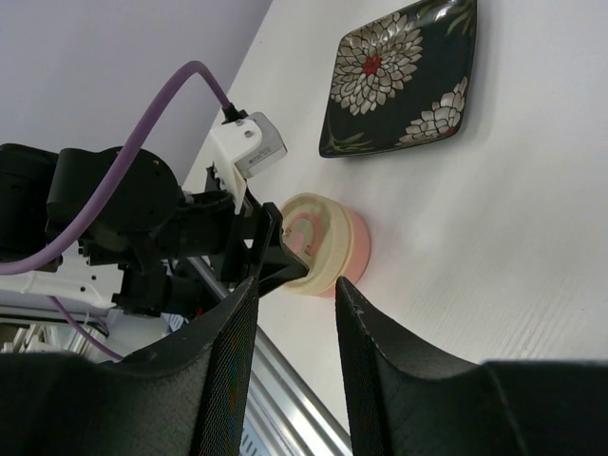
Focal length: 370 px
> Which sits closer to the camera, the spot at pixel (249, 404) or the spot at pixel (516, 304), in this frame?
(A) the spot at pixel (249, 404)
(B) the spot at pixel (516, 304)
(B)
> Which of the two, the spot at pixel (230, 68) or the spot at pixel (244, 159), is further from the camera?
(A) the spot at pixel (230, 68)
(B) the spot at pixel (244, 159)
(A)
> Depth-wise, the spot at pixel (575, 22) or the spot at pixel (218, 53): which comes first?
(A) the spot at pixel (575, 22)
(B) the spot at pixel (218, 53)
(A)
